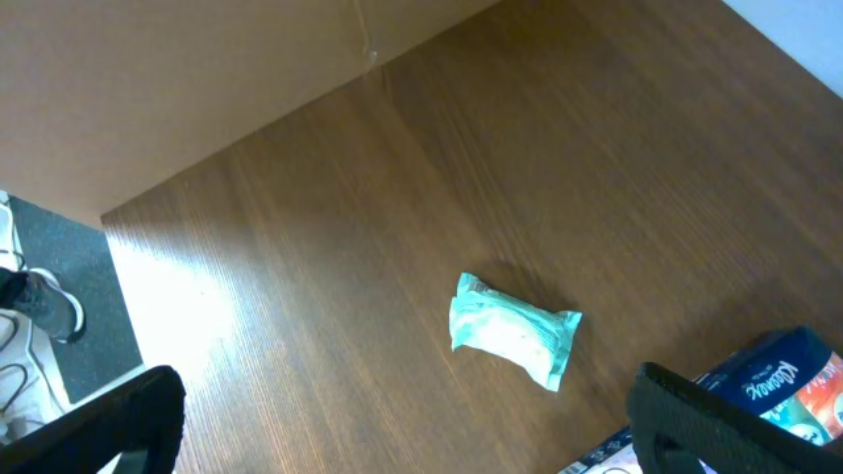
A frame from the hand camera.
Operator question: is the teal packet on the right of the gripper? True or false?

true

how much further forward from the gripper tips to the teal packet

24.4 cm

